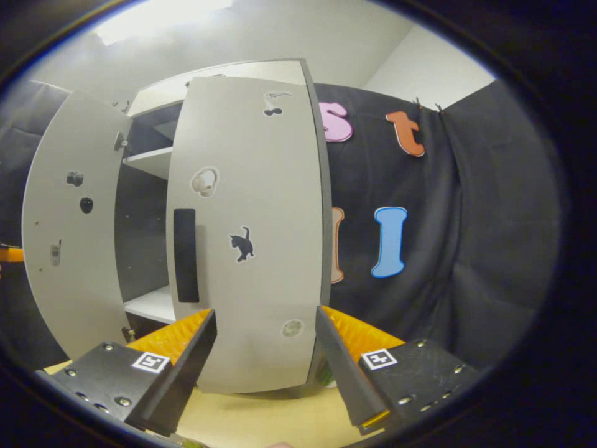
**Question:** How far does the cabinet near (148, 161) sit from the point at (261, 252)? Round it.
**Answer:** 42 centimeters

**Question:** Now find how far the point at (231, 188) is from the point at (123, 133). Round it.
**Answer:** 40 centimeters

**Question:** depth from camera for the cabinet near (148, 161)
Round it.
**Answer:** 39 centimeters

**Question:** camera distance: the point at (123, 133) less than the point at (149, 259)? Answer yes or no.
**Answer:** Yes

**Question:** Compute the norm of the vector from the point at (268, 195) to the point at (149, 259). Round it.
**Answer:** 48 centimeters

